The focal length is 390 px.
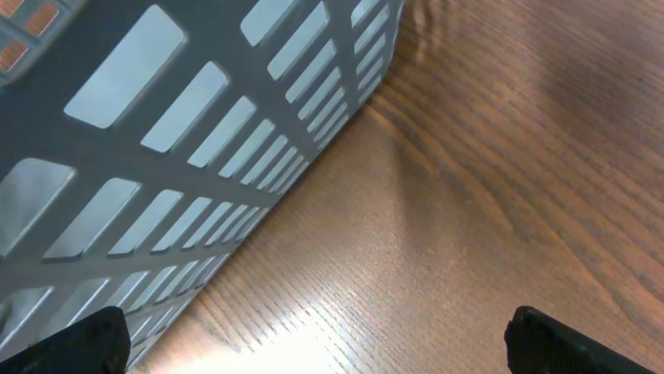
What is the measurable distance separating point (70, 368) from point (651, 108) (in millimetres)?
322

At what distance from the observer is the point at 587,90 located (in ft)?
0.864

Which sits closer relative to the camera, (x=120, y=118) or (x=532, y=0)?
(x=120, y=118)

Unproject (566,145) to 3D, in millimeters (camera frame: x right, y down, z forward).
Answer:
(151, -26, 259)

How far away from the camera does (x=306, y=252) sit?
0.894ft

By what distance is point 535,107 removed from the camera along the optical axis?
0.267m

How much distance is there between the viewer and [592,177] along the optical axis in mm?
254

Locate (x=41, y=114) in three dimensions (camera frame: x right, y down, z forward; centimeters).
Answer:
(-4.8, -1.2, 6.3)

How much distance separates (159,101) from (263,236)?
8.03 inches

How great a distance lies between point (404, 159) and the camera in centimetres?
27.4

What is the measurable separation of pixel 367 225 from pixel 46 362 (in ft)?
0.704

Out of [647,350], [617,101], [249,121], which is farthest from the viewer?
[617,101]

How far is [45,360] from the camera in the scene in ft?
0.227

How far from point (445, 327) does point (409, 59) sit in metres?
0.184

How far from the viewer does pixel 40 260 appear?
3.42 inches

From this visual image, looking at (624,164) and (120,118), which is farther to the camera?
(624,164)

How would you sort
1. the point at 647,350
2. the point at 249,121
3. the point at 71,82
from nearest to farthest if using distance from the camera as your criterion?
the point at 71,82 → the point at 249,121 → the point at 647,350

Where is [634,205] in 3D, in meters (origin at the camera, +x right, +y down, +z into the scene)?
(0.185, 0.011, 0.248)

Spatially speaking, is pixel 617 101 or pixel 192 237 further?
pixel 617 101

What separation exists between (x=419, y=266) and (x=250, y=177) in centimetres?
14.5

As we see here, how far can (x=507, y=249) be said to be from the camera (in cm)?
25.4

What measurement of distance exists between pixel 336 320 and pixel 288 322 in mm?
33

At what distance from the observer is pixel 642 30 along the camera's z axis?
0.264 m
